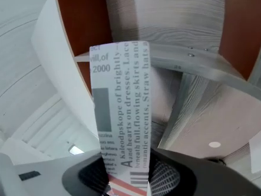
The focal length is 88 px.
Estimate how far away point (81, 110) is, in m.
1.108
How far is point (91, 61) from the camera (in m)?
0.057
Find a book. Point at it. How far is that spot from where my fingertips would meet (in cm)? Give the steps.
Where the fingertips would meet: at (123, 146), depth ≈ 10.7 cm
Book: at (119, 105), depth ≈ 6.2 cm
Forward = object depth - fingertip depth = 6.2 - 10.7 = -4.5 cm
Right of the fingertips ≈ 0.0 cm
Down from the fingertips ≈ -5.3 cm
Distance = √(forward² + right² + down²) = √((-4.5)² + 0.0² + (-5.3)²) = 7.0 cm
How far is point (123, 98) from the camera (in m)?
0.061
